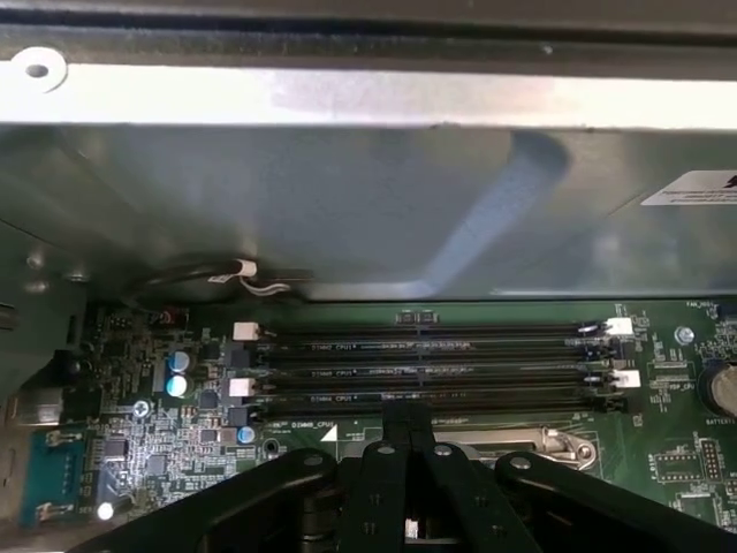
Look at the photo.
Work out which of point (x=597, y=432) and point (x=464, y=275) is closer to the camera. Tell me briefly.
That would be point (x=464, y=275).
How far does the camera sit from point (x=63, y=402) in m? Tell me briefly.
It's about 0.151 m away.
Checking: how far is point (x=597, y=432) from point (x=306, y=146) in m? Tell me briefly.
Straight line: 0.172 m.
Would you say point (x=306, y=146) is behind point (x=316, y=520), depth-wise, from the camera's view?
No.
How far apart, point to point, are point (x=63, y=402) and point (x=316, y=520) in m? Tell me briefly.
Around 0.104 m, point to point.
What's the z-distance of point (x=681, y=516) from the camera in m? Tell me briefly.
That's 0.080 m.
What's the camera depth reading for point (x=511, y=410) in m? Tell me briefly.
Maybe 0.182 m.
